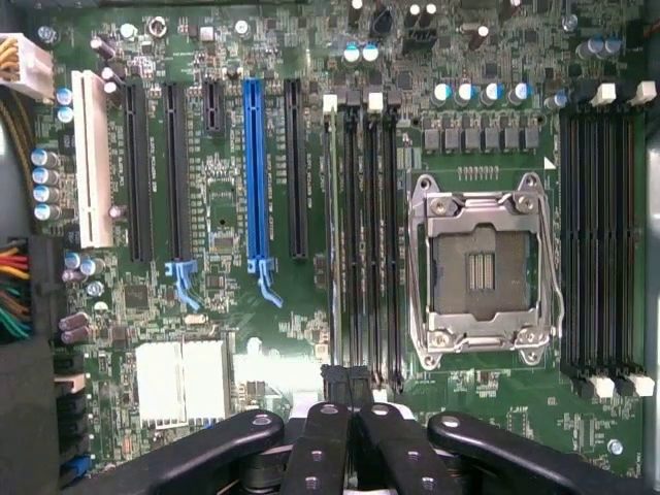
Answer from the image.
What is the distance between the camera and the ram seen at [333, 248]? -> Approx. 21.3 centimetres.
What is the distance between the camera and the socket seen at [482, 270]? -> Approx. 21.5 centimetres.
What is the distance between the camera and the spot at pixel [167, 360]? -> Approx. 20.6 centimetres.
What is the distance between the camera and the spot at pixel [326, 480]? -> Approx. 7.5 centimetres.
